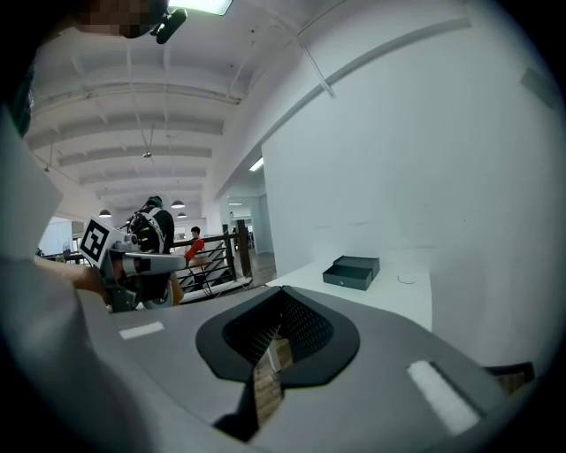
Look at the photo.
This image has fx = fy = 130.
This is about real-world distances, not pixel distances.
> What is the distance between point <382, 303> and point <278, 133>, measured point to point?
156.1 cm
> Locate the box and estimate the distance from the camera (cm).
<351, 272>, 68.1 cm
